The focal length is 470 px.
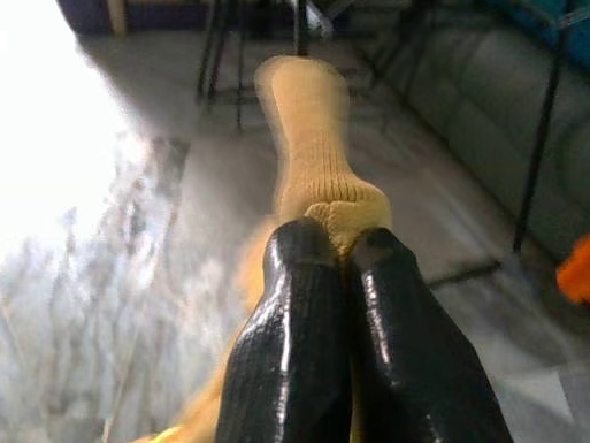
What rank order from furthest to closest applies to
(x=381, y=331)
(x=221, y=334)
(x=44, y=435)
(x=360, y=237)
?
(x=221, y=334) → (x=44, y=435) → (x=360, y=237) → (x=381, y=331)

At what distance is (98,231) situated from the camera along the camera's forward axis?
977mm

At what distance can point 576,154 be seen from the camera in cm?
89.1

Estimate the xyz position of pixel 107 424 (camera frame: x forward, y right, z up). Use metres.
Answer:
(0.733, -0.292, -0.315)

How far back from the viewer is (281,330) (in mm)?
62

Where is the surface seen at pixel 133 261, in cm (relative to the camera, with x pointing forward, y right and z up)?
(94.0, -32.3, -8.0)

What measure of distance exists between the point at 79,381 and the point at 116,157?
1.856 feet

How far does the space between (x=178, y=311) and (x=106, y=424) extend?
0.726 ft

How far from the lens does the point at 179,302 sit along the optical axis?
2.932ft

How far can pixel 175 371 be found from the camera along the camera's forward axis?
0.803 metres

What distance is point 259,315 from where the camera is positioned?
66mm

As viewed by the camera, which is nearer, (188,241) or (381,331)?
(381,331)

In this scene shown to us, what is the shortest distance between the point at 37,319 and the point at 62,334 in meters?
0.057

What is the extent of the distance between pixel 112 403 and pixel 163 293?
0.215 meters

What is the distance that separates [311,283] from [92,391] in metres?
0.812

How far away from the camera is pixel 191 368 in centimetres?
81.0

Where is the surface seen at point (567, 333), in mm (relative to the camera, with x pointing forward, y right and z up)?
(962, 569, -233)

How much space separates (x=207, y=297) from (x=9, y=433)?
367mm

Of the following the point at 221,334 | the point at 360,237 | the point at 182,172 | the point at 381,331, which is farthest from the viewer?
the point at 182,172

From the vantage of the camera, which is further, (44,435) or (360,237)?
(44,435)

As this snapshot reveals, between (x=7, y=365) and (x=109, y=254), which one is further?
(x=109, y=254)

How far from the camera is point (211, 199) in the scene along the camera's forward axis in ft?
3.570

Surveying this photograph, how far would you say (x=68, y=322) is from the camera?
835 mm
